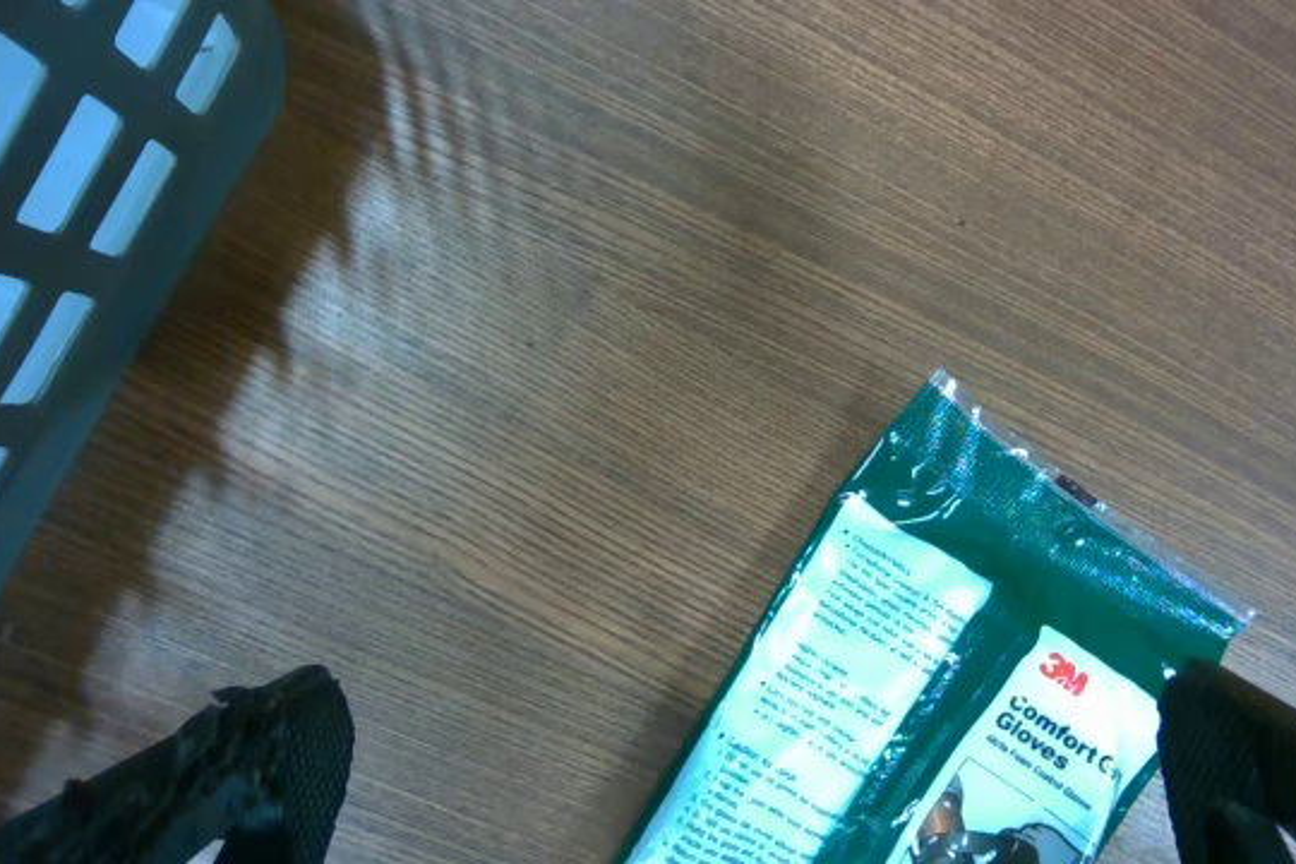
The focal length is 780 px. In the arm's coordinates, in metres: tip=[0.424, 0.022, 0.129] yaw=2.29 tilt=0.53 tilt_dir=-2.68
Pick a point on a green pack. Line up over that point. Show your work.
Green pack: pixel (927, 730)
Where the gripper would land: (681, 572)
Error right in the image ≈ 0.074 m
Error up in the image ≈ -0.046 m
Image right, in the arm's axes = (cos(yaw), sin(yaw)) = (cos(2.29), sin(2.29)) = (-0.659, 0.752)
Image up, in the arm's axes = (-sin(yaw), cos(yaw)) = (-0.752, -0.659)
Move = error right × image right + error up × image up = 0.074 × (-0.659, 0.752) + (-0.046) × (-0.752, -0.659) = (-0.014, 0.086) m
Goal = tip + move = (0.424, 0.022) + (-0.014, 0.086) = (0.410, 0.108) m
Distance to move = √((-0.014)² + 0.086²) = 0.087 m
Already lined up (within 0.02 m)? 0.087 ≥ 0.02, so no
